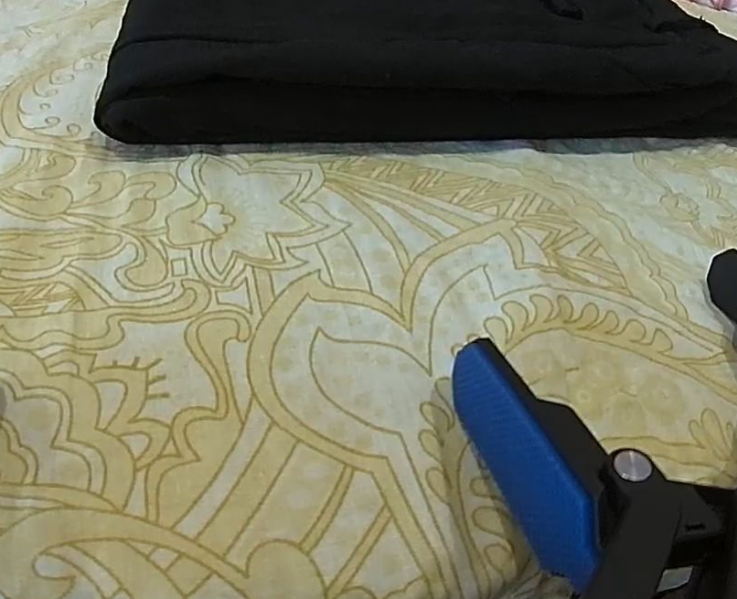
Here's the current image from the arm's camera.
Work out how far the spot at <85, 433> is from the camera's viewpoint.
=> About 10.1 centimetres
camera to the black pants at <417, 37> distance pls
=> About 18.5 centimetres
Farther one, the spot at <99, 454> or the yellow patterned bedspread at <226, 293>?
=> The yellow patterned bedspread at <226, 293>
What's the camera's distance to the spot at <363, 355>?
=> About 12.8 centimetres
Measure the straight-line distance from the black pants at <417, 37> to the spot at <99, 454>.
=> About 16.7 centimetres
